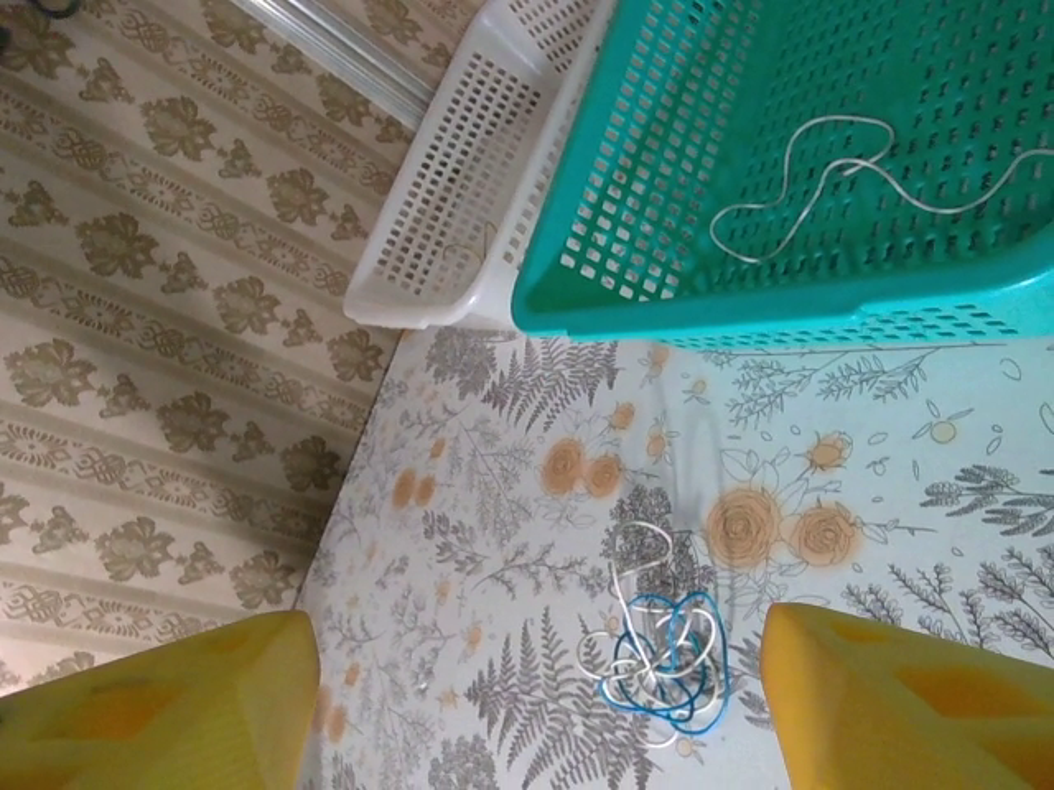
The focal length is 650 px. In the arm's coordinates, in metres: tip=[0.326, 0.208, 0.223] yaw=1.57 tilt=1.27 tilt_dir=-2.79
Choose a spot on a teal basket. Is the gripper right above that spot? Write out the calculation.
Teal basket: pixel (700, 91)
Spot straight below the gripper: (1026, 775)
Gap right in the image ≈ -0.002 m
Gap up in the image ≈ 0.376 m
Image right, in the arm's axes = (cos(yaw), sin(yaw)) = (cos(1.57), sin(1.57)) = (0.001, 1.000)
Image up, in the arm's axes = (-sin(yaw), cos(yaw)) = (-1.000, 0.001)
Move = gap right * image right + gap up * image up = -0.002 * (0.001, 1.000) + 0.376 * (-1.000, 0.001) = (-0.376, -0.002) m
New position = tip + move = (0.326, 0.208) + (-0.376, -0.002) = (-0.050, 0.206) m
Length of the move = sqrt((-0.376)^2 + (-0.002)^2) = 0.376 m
Lined up (within 0.02 m)? 0.376 >= 0.02, so no
